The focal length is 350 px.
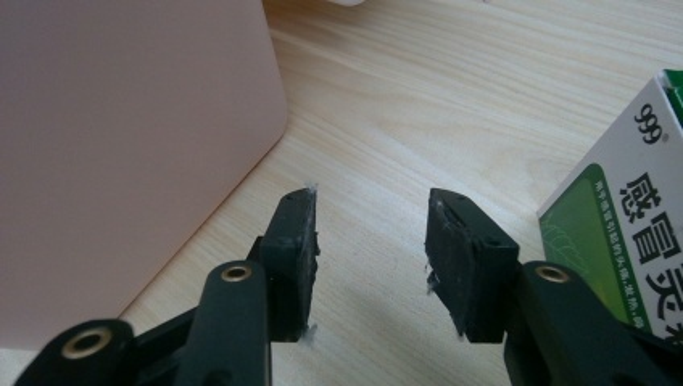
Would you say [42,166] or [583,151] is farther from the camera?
[583,151]

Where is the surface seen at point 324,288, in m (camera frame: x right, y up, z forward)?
(-0.007, -0.039, 0.143)

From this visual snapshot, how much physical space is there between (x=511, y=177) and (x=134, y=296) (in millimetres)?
172

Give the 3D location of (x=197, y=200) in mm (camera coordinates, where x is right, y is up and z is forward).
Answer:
(-61, -3, 148)

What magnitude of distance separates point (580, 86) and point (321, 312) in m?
0.18

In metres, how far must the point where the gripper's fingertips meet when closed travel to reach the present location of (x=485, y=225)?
0.04

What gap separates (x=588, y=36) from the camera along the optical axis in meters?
0.20

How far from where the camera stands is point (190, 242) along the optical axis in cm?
15.8

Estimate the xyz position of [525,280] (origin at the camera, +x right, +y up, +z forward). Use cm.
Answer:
(3.5, -1.7, 6.7)

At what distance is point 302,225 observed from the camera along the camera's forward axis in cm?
7.9

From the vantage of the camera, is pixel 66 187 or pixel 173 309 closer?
pixel 66 187

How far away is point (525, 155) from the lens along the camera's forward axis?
0.548 ft

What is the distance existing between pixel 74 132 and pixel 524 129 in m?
0.18

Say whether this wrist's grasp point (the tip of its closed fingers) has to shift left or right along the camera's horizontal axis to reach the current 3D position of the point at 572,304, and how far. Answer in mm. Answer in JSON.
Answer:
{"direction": "right", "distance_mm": 31}

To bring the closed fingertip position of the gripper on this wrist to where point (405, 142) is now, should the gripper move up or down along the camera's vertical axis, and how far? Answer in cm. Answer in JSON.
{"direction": "up", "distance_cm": 3.2}

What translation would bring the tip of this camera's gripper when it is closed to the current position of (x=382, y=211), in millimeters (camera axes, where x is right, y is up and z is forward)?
(10, -2, 46)

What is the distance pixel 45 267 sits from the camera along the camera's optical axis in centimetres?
10.4

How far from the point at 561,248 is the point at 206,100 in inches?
5.54

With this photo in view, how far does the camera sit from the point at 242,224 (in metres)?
0.16

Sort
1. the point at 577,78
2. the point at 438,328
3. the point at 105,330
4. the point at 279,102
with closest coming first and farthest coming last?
the point at 105,330 < the point at 438,328 < the point at 279,102 < the point at 577,78

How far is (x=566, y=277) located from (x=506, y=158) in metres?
0.11

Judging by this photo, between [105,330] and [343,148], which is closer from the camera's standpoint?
[105,330]

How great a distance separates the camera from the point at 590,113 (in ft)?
0.58

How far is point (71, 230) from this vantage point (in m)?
0.11

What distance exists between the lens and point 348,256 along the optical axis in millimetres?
149

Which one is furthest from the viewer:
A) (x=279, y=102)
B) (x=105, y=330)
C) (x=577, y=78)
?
(x=577, y=78)

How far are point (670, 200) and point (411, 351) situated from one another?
0.09 m
